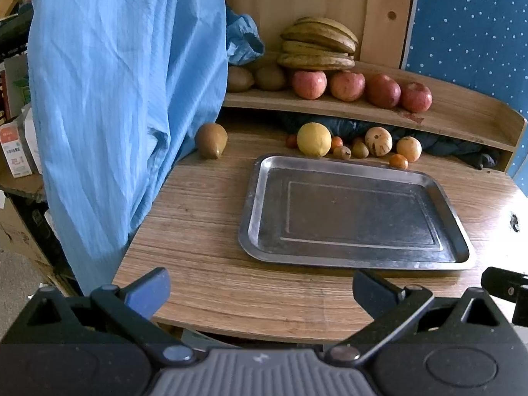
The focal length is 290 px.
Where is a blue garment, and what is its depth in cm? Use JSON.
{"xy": [117, 88], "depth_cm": 25.3}
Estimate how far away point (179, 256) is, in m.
0.294
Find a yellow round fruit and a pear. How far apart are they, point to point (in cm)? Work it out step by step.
Yellow round fruit: at (314, 139), depth ≈ 43.2 cm
Pear: at (211, 140), depth ≈ 41.4 cm
Difference across the image ≈ 15.6 cm
Depth difference = 43.2 - 41.4 = 1.8 cm
Straight-line distance = √(difference across the image² + depth difference²) = √(15.6² + 1.8²) = 15.7 cm
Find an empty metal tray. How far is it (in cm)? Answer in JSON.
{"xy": [451, 253], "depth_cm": 30.8}
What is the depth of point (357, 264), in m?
0.284
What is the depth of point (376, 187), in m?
0.408
